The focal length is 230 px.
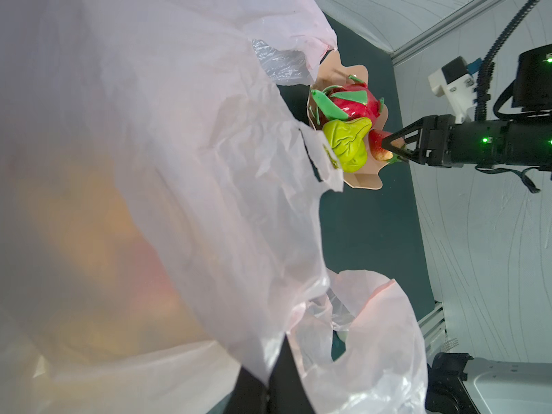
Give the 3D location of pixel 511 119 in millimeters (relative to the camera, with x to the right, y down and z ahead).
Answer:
(294, -103, 299)

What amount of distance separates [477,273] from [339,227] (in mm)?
451

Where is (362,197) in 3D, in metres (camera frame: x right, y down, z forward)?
(0.190, -0.021, 0.522)

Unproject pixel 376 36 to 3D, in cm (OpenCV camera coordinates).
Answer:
(27.9, -44.8, 65.2)

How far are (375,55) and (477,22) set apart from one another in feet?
0.799

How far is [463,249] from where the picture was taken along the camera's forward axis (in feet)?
2.122

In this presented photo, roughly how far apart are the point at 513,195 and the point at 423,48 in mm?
449

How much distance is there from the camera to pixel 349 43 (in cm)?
58.7

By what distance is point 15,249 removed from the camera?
18.9cm

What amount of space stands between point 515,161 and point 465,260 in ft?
1.480

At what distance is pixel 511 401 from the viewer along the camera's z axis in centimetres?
35.6

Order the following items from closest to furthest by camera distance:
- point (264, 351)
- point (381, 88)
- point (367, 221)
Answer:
point (264, 351) < point (367, 221) < point (381, 88)

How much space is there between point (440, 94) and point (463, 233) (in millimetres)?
442

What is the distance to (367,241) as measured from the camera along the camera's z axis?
51.5 cm

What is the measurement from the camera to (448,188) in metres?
0.659

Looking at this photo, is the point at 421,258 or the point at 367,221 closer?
the point at 367,221

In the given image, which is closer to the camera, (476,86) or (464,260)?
(476,86)

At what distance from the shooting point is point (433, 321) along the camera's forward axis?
64.2 centimetres

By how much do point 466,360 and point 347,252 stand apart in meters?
0.262

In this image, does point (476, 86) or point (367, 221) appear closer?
point (476, 86)

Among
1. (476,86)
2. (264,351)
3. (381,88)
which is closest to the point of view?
(264,351)

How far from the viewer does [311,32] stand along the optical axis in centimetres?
16.1

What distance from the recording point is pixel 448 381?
40.9 centimetres
